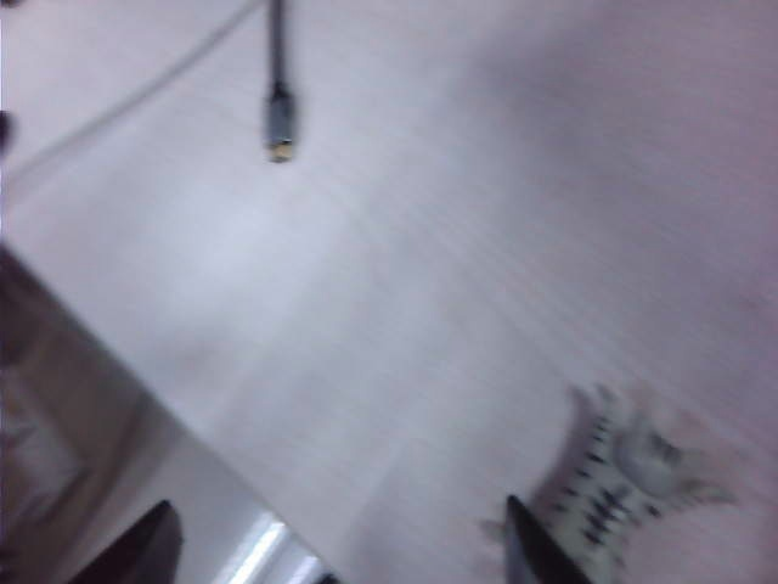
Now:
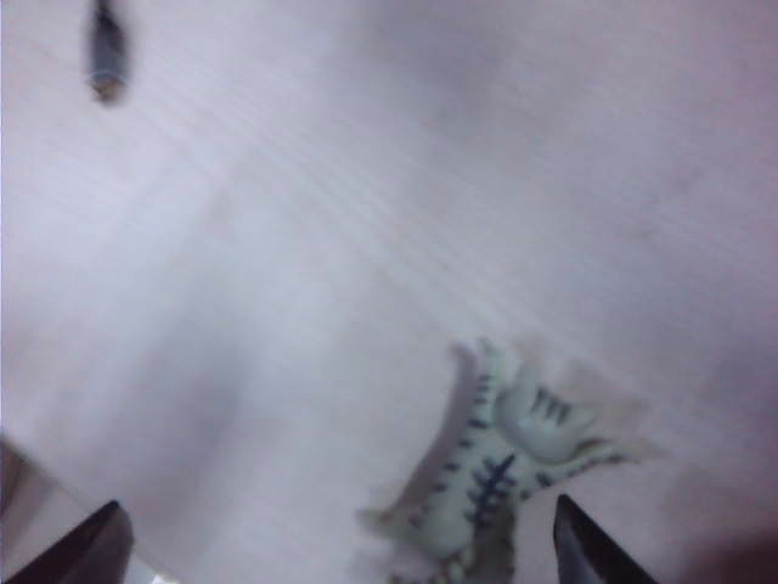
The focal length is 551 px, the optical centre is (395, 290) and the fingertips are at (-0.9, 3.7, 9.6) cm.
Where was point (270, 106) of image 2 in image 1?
[419, 174]
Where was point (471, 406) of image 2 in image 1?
[589, 443]
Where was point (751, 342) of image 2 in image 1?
out of view
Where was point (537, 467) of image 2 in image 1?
[650, 501]
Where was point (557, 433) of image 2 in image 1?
[668, 473]
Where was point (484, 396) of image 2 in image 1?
[602, 435]
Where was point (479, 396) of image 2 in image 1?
[597, 435]
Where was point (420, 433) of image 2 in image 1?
[539, 461]
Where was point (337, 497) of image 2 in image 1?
[462, 507]
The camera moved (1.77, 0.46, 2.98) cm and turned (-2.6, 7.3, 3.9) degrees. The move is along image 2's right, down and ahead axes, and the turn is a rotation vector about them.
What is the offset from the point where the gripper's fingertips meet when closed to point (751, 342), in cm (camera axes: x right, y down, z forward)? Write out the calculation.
In image 1: out of view, so can't triangulate
Depth by eye ~ 12.5 cm
Right of the camera = (x - centre x) * depth / focal length = (751 - 395) * 12.5 / 551 = 8.1 cm
Down from the camera = (y - centre y) * depth / focal length = (342 - 290) * 12.5 / 551 = 1.2 cm
Offset = (right, down, depth) - fingertips = (8.1, 1.2, 12.5) - (-0.9, 3.7, 9.6) = (9.0, -2.5, 2.9) cm
Would closing now pinch that exact spot? no
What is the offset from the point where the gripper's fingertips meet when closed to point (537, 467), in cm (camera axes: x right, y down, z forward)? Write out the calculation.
In image 1: (650, 501)
Lens distortion: small
Without the rotation = (650, 501) rotated by (2.6, -7.3, -3.9) degrees = (578, 449)
Parallax in x = 578 - 537 = 41 px
Pixels from centre = 578 - 395 = 183 px
Depth = (focal length * move right - pixels from centre * move ahead) / parallax = (551 * 1.77 - 183 * 2.98) / 41 = (975.27 - 545.34) / 41 = 429.93 / 41 = 10.5 cm
Right of the camera = (x - centre x) * depth / focal length = (537 - 395) * 10.5 / 551 = 2.7 cm
Down from the camera = (y - centre y) * depth / focal length = (467 - 290) * 10.5 / 551 = 3.4 cm
Offset = (right, down, depth) - fingertips = (2.7, 3.4, 10.5) - (-0.9, 3.7, 9.6) = (3.6, -0.3, 0.9) cm
Would closing now pinch that exact spot? maybe
